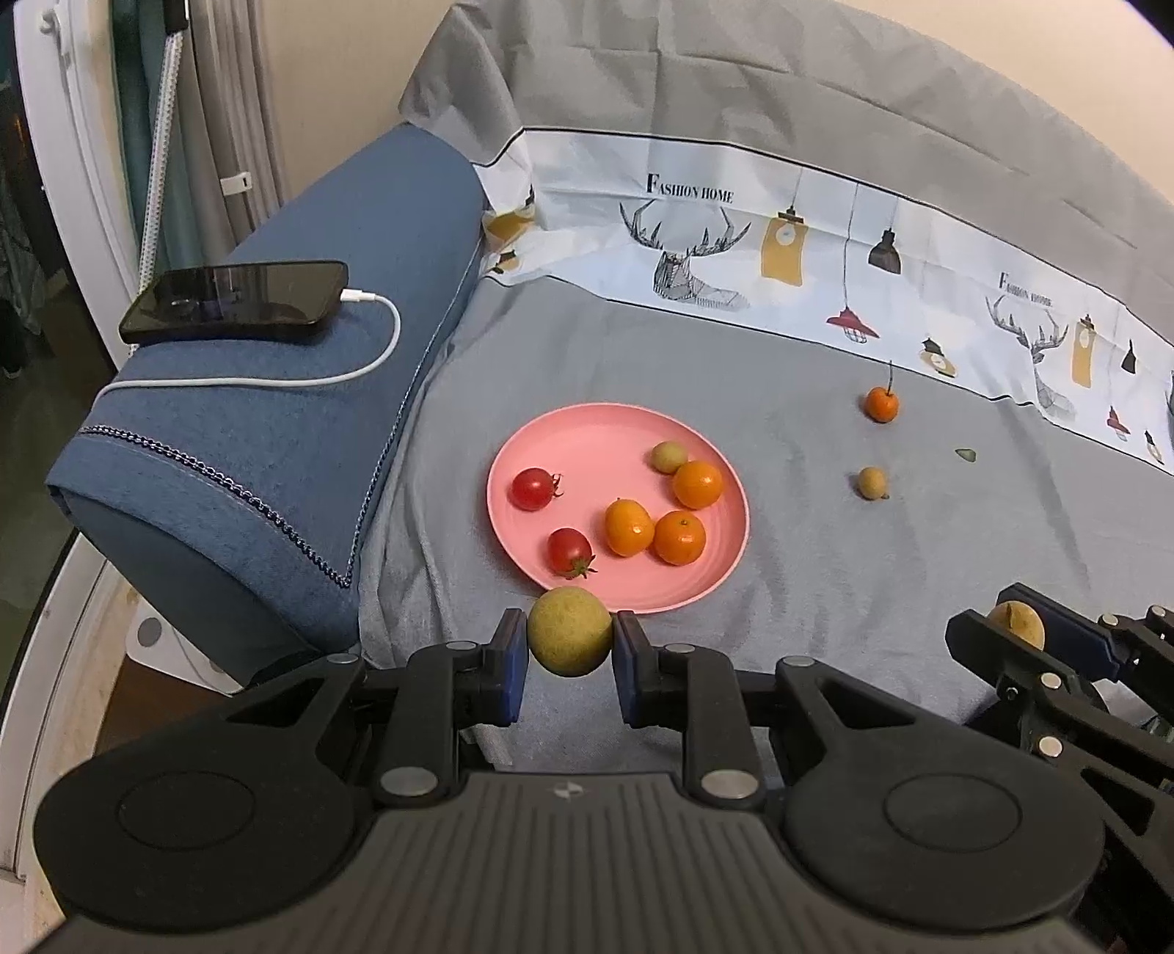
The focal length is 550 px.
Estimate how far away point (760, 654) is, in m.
0.352
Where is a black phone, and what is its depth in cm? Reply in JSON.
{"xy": [263, 299], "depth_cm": 29.2}
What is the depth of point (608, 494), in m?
0.426
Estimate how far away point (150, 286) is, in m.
0.286
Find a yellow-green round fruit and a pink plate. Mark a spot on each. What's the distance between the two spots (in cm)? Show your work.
Yellow-green round fruit: at (569, 630), depth ≈ 12.9 cm
Pink plate: at (596, 445), depth ≈ 45.5 cm
Gap across the image ≈ 7.4 cm
Depth gap = 45.5 - 12.9 = 32.6 cm
Total distance = √(gap across the image² + depth gap²) = √(7.4² + 32.6²) = 33.4 cm
